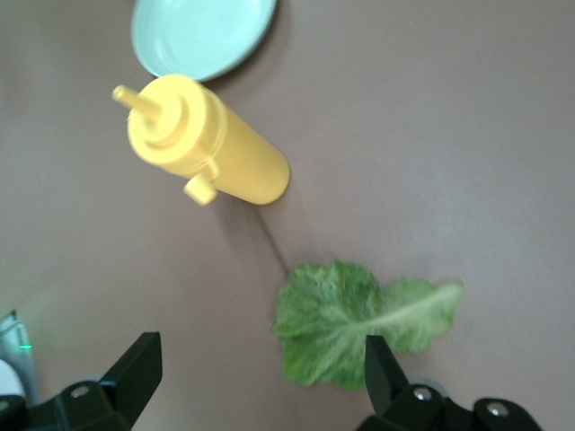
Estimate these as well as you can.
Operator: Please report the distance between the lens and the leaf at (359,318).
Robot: Depth: 30.9 centimeters.
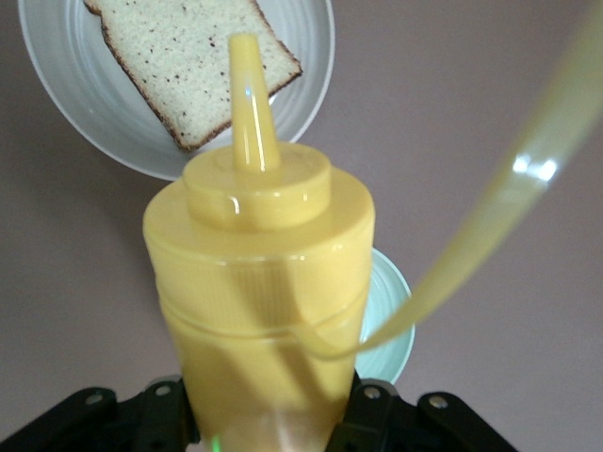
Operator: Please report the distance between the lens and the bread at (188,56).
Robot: Depth: 25.2 centimeters.
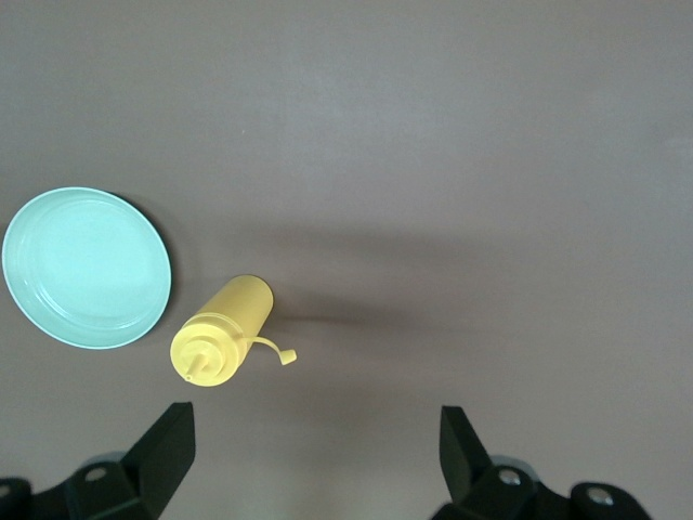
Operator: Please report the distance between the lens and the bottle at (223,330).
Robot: Depth: 36.6 centimeters.
